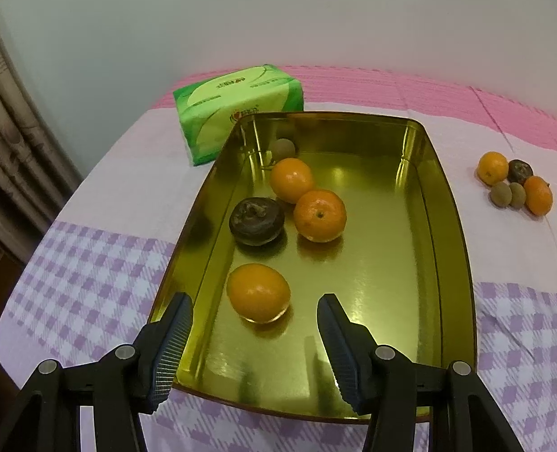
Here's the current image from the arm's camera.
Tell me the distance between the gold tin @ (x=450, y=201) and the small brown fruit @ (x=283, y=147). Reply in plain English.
Estimated: 6.3 inches.
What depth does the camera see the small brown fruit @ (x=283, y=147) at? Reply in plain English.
10.3 inches from the camera.
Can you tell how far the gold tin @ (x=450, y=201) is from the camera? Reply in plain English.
I'd say 6.4 inches.
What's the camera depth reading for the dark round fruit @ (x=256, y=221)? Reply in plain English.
About 8.0 inches.
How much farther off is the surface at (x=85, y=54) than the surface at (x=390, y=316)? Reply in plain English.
11.6 inches farther.
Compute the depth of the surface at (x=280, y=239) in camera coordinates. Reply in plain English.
8.6 inches.
